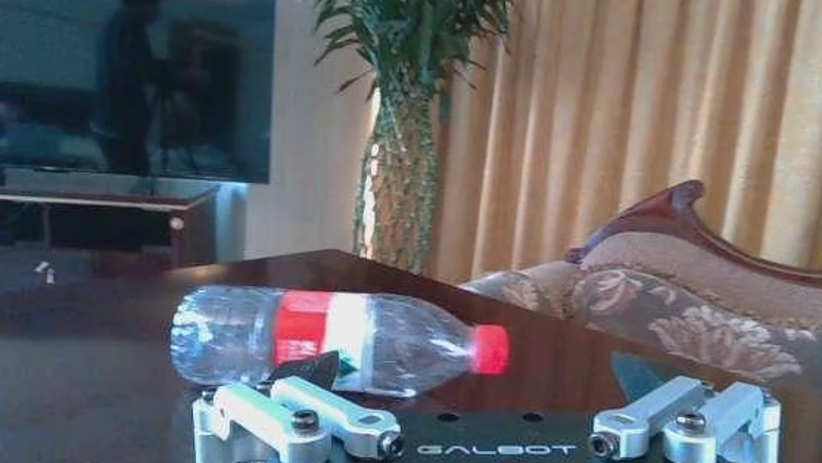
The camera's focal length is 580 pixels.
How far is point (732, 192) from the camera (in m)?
2.004
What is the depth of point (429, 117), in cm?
215.6
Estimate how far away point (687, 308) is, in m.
1.375
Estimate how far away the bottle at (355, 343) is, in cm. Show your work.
Actual span ~ 21.3 cm
Edges: (171, 331), (509, 353)
Span in pixels = sqrt((509 - 171)**2 + (353 - 331)**2) = 339 px
Depth = focal length * actual span / span in pixels = 580 * 21.3 / 339 = 36.4 cm
